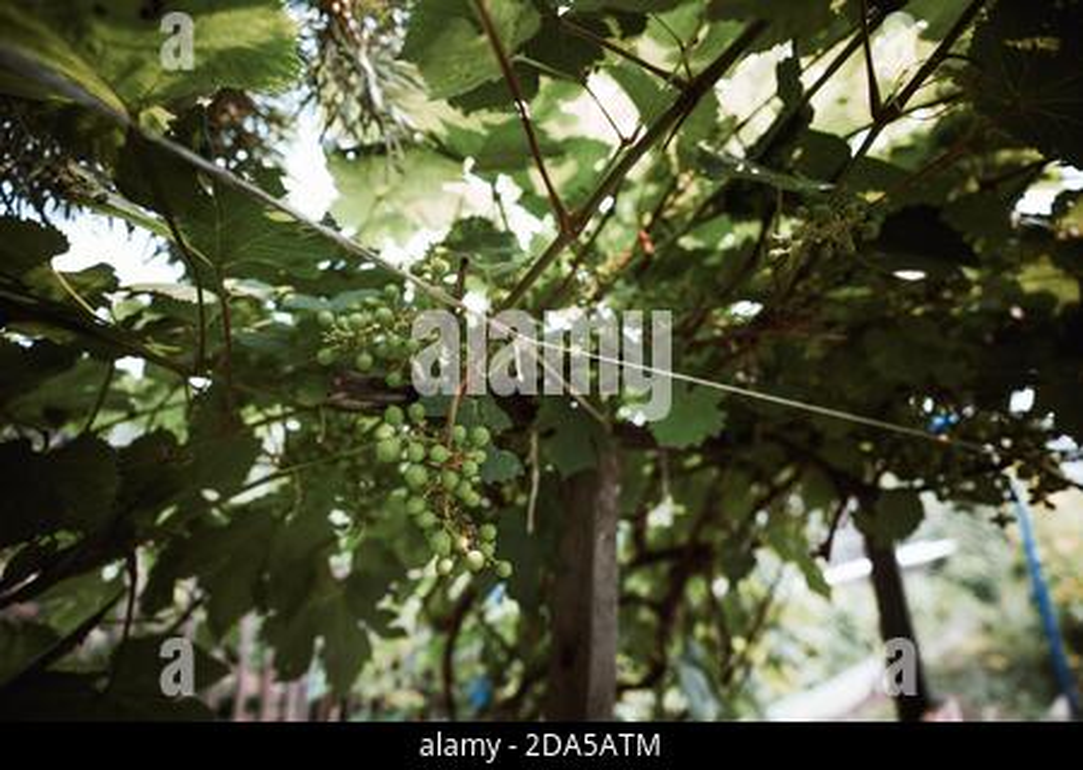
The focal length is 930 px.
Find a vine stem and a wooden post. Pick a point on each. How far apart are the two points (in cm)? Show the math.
Vine stem: pixel (636, 157), depth ≈ 73.9 cm
Wooden post: pixel (586, 597), depth ≈ 116.5 cm
Difference across the image ≈ 44.9 cm
Depth difference = 116.5 - 73.9 = 42.6 cm
Total distance = √(difference across the image² + depth difference²) = √(44.9² + 42.6²) = 61.9 cm
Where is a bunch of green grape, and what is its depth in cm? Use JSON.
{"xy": [441, 487], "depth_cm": 72.0}
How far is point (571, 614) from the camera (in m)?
1.170
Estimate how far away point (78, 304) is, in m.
0.823
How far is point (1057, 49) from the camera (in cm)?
73.2
